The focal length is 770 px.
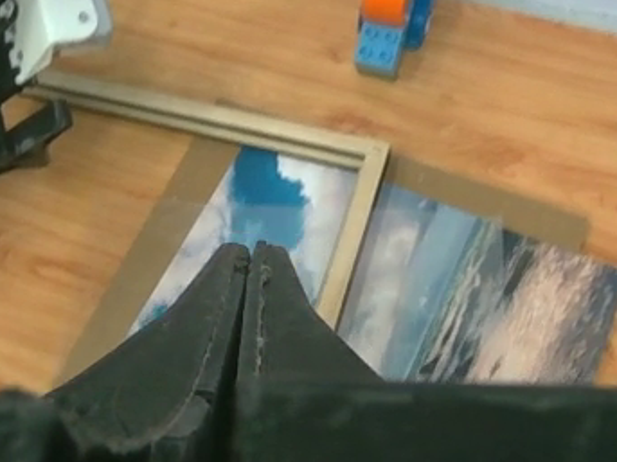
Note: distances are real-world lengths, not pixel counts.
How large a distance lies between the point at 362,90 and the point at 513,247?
0.584 feet

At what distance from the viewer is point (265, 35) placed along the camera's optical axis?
2.181ft

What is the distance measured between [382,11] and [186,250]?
0.235m

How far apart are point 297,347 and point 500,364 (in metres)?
0.460

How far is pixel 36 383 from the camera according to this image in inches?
21.68

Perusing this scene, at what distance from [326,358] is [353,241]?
47.7cm

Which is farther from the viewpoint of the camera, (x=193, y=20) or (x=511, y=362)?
(x=193, y=20)

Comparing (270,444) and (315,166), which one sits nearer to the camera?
(270,444)

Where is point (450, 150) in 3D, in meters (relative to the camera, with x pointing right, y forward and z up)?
(0.110, 0.603, 0.064)

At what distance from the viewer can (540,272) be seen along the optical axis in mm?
552

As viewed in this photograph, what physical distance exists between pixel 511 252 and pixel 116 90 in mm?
346

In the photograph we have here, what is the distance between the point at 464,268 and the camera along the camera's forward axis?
0.557 meters

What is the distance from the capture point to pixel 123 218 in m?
0.601

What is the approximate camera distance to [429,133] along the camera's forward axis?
24.03 inches

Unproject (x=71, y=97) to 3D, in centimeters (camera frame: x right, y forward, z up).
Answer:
(-20.6, 65.5, 11.6)

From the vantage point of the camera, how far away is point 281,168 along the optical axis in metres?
0.605

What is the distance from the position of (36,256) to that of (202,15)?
0.845 ft

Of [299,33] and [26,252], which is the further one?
[299,33]

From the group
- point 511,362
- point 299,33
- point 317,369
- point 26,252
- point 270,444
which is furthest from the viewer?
point 299,33

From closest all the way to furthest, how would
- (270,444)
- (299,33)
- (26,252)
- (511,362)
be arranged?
(270,444), (511,362), (26,252), (299,33)

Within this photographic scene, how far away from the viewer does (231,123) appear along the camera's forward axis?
0.617 m

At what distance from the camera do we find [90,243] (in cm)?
59.4

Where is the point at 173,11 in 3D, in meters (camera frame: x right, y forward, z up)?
(-0.123, 0.683, 0.199)
